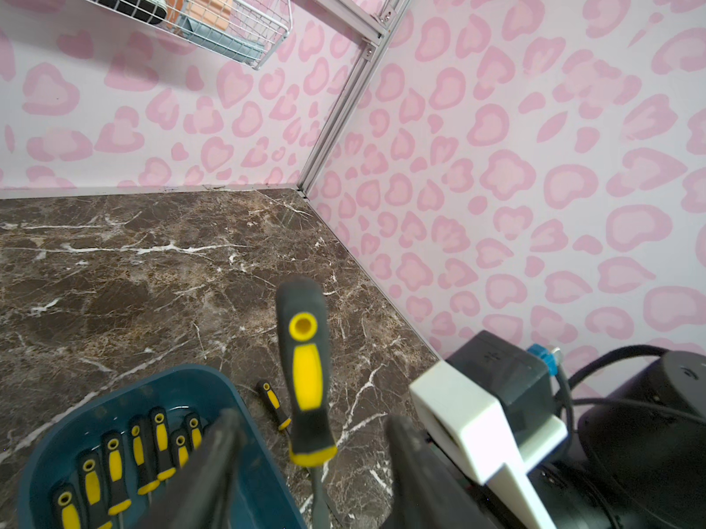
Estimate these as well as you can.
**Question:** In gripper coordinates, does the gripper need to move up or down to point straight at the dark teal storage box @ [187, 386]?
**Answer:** down

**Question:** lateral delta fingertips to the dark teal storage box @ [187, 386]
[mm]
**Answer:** 132 millimetres left

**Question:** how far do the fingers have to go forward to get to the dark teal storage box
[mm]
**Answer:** 163 millimetres

